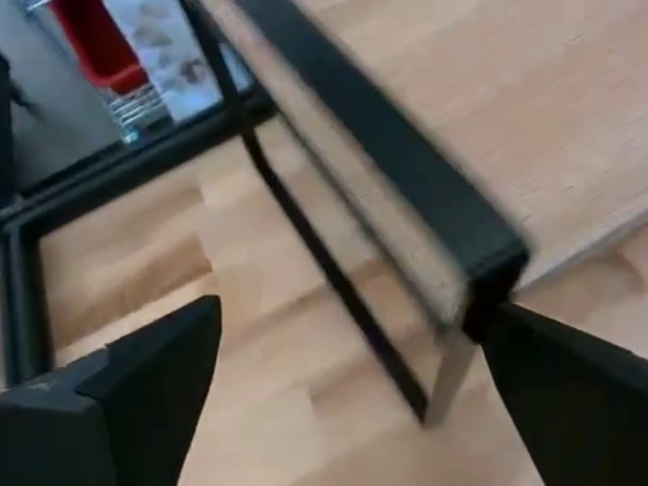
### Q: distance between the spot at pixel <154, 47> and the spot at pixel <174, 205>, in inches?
approx. 39.1 inches

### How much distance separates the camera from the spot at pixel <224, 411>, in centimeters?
approx. 24.1 centimeters

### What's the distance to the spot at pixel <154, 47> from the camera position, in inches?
approx. 44.2 inches

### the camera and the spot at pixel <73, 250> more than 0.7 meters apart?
nope

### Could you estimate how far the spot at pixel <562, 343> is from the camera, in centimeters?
approx. 7.9 centimeters

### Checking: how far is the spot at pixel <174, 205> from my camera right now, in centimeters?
approx. 32.1 centimeters

